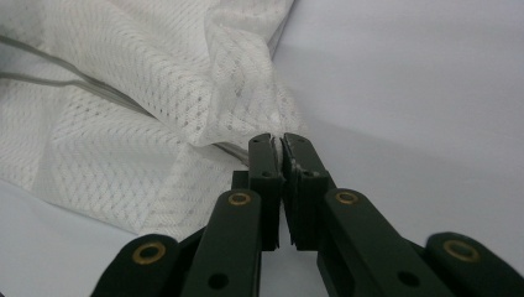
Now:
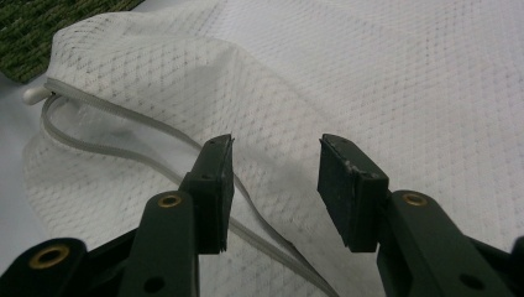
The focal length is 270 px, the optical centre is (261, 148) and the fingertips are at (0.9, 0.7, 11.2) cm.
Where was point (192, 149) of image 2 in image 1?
[40, 58]
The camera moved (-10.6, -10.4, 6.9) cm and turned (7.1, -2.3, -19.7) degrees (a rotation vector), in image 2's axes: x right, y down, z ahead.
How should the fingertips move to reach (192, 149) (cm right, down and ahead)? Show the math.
In image 1: (40, 58)
Lens distortion: small
Without the rotation = (40, 58) rotated by (-7.1, 2.3, 19.7) degrees = (101, 34)
Shift in y = 34 − 149 = -115 px
Pixels from centre = 34 − 148 = -114 px
Depth = (focal length × move down − pixels from centre × move ahead) / shift = (270 × (-10.4) − (-114) × 6.9) / (-115) = (-2808 − (-786.6)) / (-115) = -2021.4 / (-115) = 17.6 cm
Right of the camera = (x − centre x) × depth / focal length = (192 − 261) × 17.6 / 270 = -4.5 cm
Down from the camera = (y − centre y) × depth / focal length = (149 − 148) × 17.6 / 270 = 0.1 cm
Offset = (right, down, depth) − fingertips = (-4.5, 0.1, 17.6) − (0.9, 0.7, 11.2) = (-5.4, -0.6, 6.4) cm
Would the fingertips close on that exact spot? no
